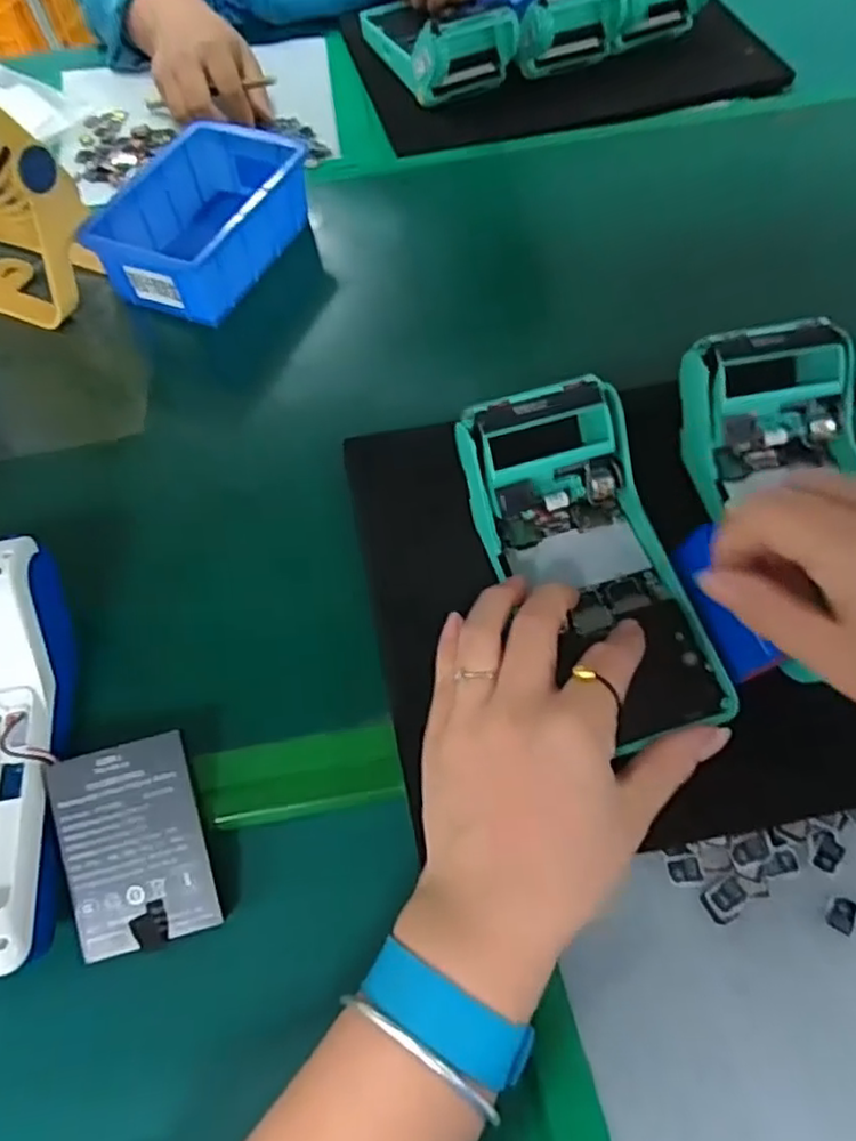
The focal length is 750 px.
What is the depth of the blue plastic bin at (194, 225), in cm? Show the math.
Opposite edges: (122, 298), (295, 141)
Actual size: about 16.4 cm
Size in pixels = sqrt((295 - 122)^2 + (298 - 141)^2) = 234 px
Depth = focal length * actual size / size in pixels = 750 * 16.4 / 234 = 52.6 cm
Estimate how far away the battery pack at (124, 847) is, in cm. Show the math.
Opposite edges: (109, 748), (155, 947)
Actual size: about 8.8 cm
Size in pixels = sqrt((155 - 109)^2 + (947 - 748)^2) = 204 px
Depth = focal length * actual size / size in pixels = 750 * 8.8 / 204 = 32.4 cm
